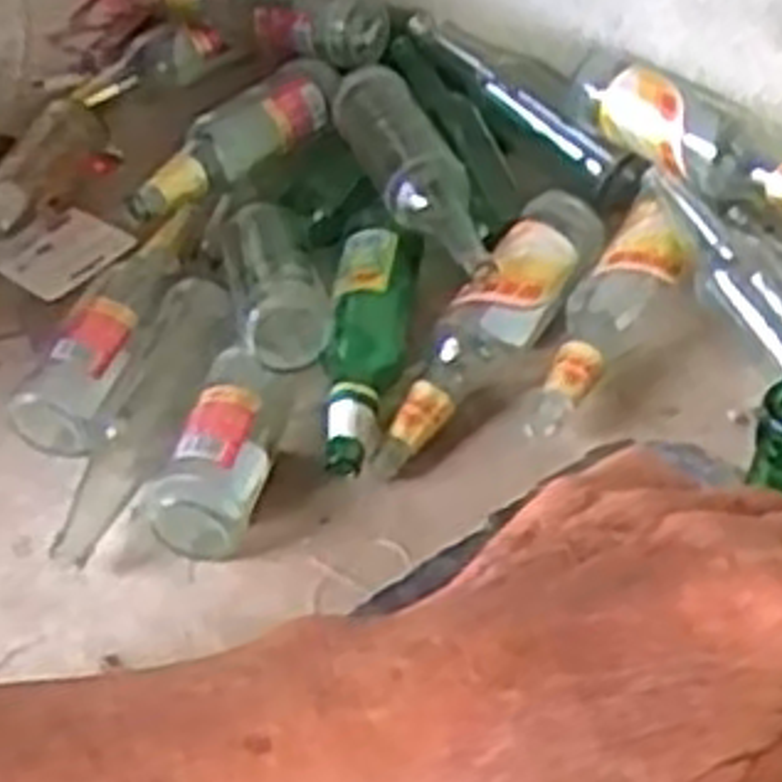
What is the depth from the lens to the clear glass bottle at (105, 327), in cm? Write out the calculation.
Edge pixels: (196, 201), (38, 450)
Physical size parallel to the image plane: about 24.1 cm
Size in pixels = sqrt((196 - 38)^2 + (450 - 201)^2) = 295 px
Focal length: about 1430 px
Depth = focal length * physical size / size in pixels = 1430 * 24.1 / 295 = 116.8 cm
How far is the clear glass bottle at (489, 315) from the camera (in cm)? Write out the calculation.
Edge pixels: (588, 204), (376, 471)
Physical size parallel to the image plane: about 26.3 cm
Size in pixels = sqrt((588 - 376)^2 + (471 - 204)^2) = 341 px
Depth = focal length * physical size / size in pixels = 1430 * 26.3 / 341 = 110.3 cm
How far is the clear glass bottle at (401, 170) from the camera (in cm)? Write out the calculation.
Edge pixels: (345, 74), (477, 273)
Physical size parallel to the image plane: about 19.4 cm
Size in pixels = sqrt((477 - 345)^2 + (273 - 74)^2) = 239 px
Depth = focal length * physical size / size in pixels = 1430 * 19.4 / 239 = 116.1 cm
